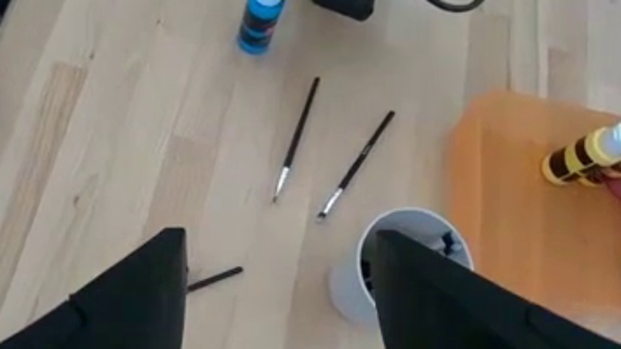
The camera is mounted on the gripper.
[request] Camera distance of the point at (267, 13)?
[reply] ~0.51 metres
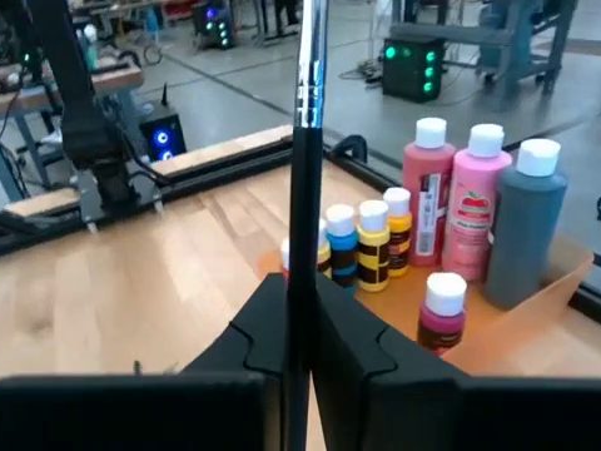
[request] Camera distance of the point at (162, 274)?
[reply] ~0.50 metres
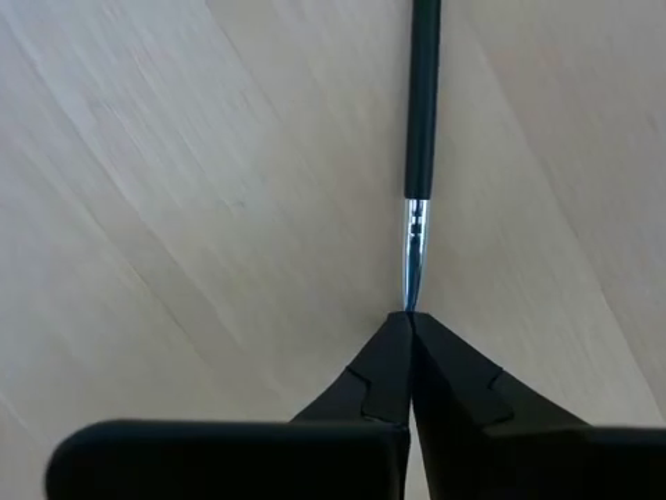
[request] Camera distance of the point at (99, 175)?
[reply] ~0.10 metres
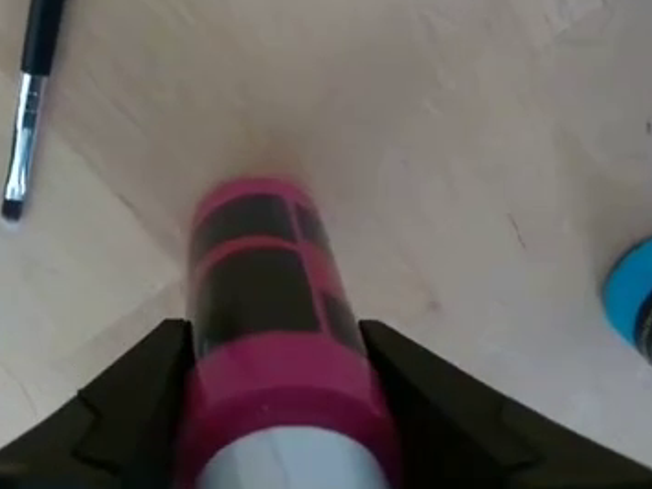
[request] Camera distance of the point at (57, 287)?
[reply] ~0.14 metres
